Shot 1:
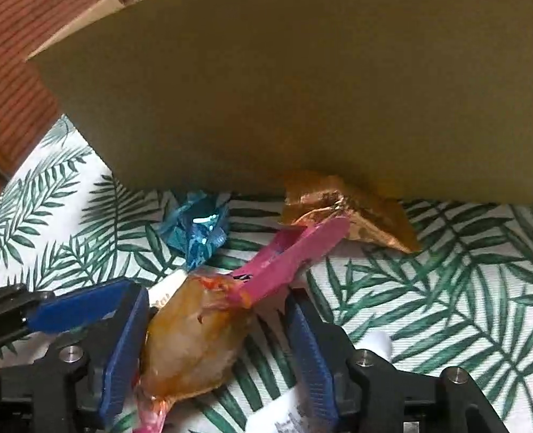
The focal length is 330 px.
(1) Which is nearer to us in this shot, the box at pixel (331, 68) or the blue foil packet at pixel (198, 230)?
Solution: the box
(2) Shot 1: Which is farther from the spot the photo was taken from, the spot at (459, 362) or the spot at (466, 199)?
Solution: the spot at (466, 199)
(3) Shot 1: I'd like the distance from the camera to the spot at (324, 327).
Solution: 9.6 centimeters
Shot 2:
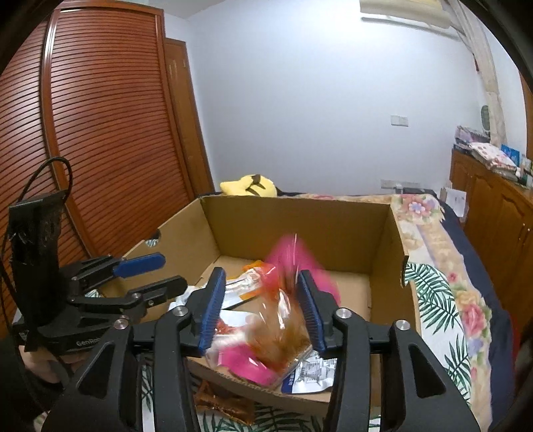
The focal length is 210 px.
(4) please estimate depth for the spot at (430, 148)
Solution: 131.0 centimeters
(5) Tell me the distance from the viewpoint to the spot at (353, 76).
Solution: 128.6 centimeters
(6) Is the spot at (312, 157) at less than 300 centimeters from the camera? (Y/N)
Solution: Y
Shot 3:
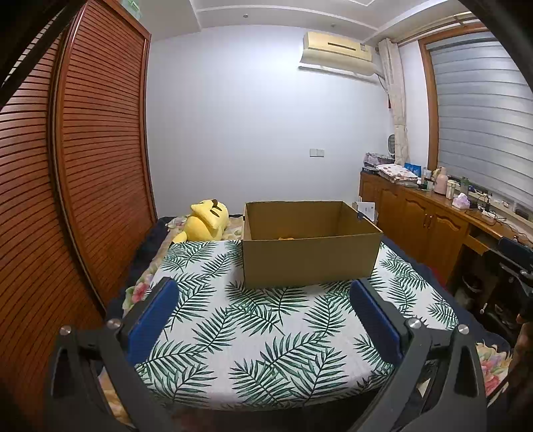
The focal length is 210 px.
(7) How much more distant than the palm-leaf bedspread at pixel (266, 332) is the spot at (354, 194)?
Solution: 207.3 centimeters
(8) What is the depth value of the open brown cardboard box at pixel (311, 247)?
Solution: 39.1 centimeters
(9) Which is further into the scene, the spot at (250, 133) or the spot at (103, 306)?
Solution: the spot at (250, 133)
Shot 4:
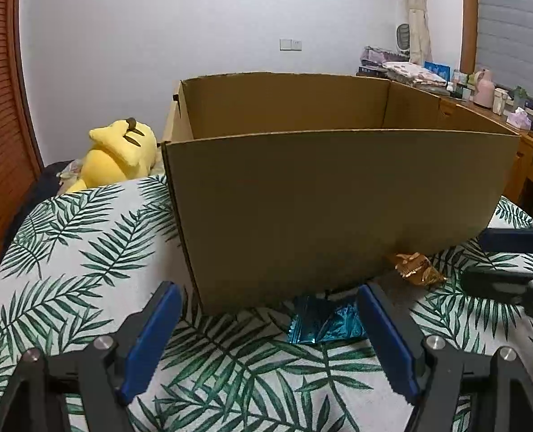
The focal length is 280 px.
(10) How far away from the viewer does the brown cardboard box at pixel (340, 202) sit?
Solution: 14.7 centimeters
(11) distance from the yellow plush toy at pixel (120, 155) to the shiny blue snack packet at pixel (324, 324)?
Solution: 76.8 centimeters
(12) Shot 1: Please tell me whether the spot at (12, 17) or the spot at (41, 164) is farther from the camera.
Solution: the spot at (12, 17)
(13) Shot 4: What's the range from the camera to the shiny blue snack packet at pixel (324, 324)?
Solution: 17.0 centimeters
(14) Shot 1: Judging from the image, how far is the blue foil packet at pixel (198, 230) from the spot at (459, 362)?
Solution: 13.2 centimeters
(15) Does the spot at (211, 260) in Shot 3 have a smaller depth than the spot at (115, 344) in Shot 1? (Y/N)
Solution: N
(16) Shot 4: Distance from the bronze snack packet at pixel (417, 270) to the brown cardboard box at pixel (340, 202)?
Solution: 8.5 centimeters
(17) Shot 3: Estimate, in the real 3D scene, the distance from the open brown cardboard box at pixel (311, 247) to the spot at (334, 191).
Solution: 213.7 centimeters
